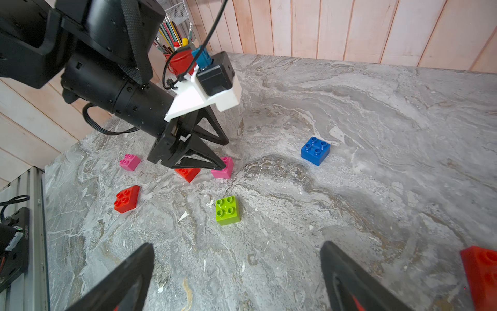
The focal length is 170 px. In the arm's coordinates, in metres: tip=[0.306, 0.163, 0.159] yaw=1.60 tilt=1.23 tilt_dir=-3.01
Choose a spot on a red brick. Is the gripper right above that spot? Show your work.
Red brick: pixel (187, 174)
Going straight down, the gripper lands at: (276, 291)
Error right in the picture ≈ -0.144 m
Error up in the picture ≈ 0.171 m
Picture right, in the arm's axes = (cos(yaw), sin(yaw)) = (cos(1.60), sin(1.60)) = (-0.029, 1.000)
Picture up, in the arm's axes = (-sin(yaw), cos(yaw)) = (-1.000, -0.029)
Move = error right * picture right + error up * picture up = -0.144 * (-0.029, 1.000) + 0.171 * (-1.000, -0.029) = (-0.167, -0.149) m
Goal = tip + move = (0.306, 0.163) + (-0.167, -0.149) = (0.139, 0.014) m
Distance to move = sqrt((-0.167)^2 + (-0.149)^2) = 0.224 m
Lined up (within 0.02 m)? 0.224 >= 0.02, so no
